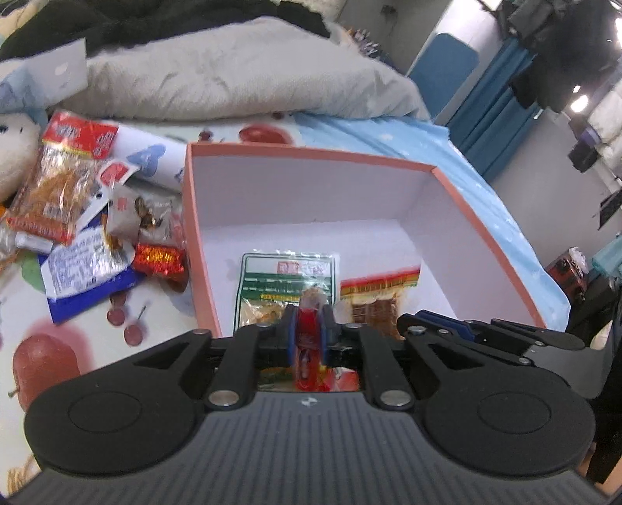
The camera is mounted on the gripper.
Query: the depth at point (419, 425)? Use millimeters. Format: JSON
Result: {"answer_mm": 49}
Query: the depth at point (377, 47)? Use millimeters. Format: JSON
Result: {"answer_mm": 1644}
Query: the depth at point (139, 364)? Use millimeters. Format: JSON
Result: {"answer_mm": 69}
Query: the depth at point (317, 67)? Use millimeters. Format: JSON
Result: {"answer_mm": 510}
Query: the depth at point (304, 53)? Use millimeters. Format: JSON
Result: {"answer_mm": 554}
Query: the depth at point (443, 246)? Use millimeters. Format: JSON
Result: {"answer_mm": 387}
